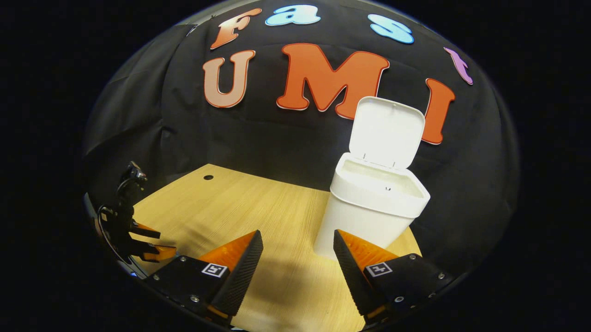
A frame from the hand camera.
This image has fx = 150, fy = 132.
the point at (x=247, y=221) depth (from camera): 454 mm.
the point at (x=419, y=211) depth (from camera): 181 mm.
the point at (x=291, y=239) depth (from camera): 393 mm.
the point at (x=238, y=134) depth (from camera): 613 mm.
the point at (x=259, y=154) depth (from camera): 651 mm.
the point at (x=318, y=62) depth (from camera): 343 mm.
